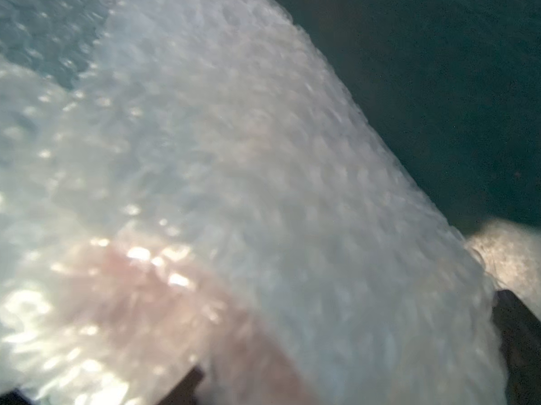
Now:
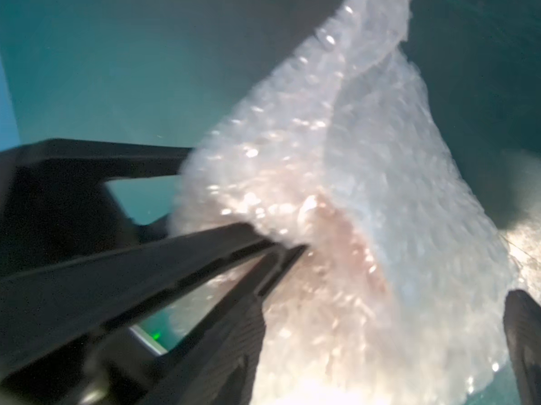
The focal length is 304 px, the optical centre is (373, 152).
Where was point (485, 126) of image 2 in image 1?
[473, 144]
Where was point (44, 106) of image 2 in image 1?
out of view
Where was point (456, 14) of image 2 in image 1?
[439, 7]
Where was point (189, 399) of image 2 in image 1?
on the gripper
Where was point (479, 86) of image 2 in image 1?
[466, 96]
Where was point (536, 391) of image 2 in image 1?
on the gripper
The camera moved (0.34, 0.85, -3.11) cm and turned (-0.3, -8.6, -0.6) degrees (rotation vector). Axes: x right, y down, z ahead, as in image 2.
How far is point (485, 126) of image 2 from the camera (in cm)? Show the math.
In image 1: (473, 144)
Lens distortion: small
With the camera's turn undone = (473, 144) rotated by (0.3, 8.6, 0.6) degrees = (527, 143)
Shift in x = 527 - 485 = 42 px
Pixels from centre = 527 - 373 = 154 px
Depth = (focal length × move right - pixels from centre × move ahead) / shift = (304 × 0.34 - 154 × (-3.11)) / 42 = (103.36 - (-478.94)) / 42 = 582.3 / 42 = 13.9 cm
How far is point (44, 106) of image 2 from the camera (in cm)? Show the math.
In image 1: out of view, so can't triangulate
Depth by eye ≈ 36.0 cm
